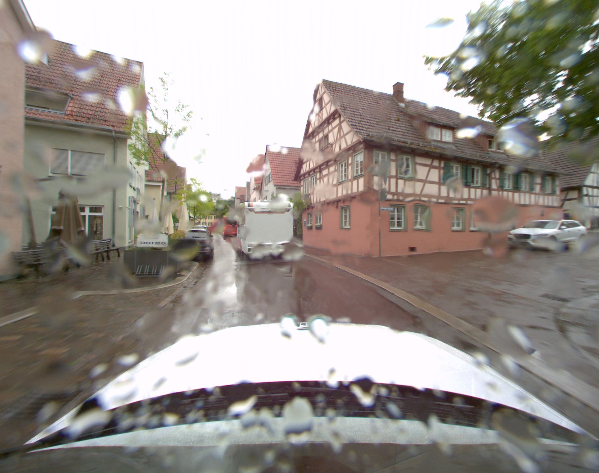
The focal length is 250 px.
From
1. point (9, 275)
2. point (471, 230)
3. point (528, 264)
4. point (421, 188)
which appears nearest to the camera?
point (9, 275)

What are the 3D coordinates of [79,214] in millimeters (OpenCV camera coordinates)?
(-7919, -798, 9254)

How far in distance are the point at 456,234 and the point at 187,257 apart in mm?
13792

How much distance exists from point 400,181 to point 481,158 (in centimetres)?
557

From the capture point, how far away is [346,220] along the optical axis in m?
14.5

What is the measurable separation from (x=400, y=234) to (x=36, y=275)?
13540 millimetres

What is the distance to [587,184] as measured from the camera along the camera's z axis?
19.6m

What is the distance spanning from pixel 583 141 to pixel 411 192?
27.5 feet

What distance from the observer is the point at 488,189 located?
48.7 ft

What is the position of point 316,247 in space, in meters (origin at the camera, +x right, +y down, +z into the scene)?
(1.17, 0.71, 17.18)

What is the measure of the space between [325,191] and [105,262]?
38.0 ft

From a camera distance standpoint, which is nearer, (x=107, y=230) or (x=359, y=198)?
(x=359, y=198)

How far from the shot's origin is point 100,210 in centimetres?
1646

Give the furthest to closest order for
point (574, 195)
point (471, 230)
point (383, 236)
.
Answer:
point (574, 195), point (471, 230), point (383, 236)

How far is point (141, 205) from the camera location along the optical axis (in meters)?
19.4

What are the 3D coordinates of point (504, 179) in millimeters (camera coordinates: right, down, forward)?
(12544, -3478, 15275)

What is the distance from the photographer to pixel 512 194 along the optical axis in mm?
15684

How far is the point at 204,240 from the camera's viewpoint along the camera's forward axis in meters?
11.1

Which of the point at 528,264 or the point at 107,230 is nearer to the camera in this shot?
the point at 528,264

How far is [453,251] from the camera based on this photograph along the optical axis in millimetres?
13277

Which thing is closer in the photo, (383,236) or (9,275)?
(9,275)

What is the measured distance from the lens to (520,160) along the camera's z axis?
16434mm

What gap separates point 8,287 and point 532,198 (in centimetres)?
2512
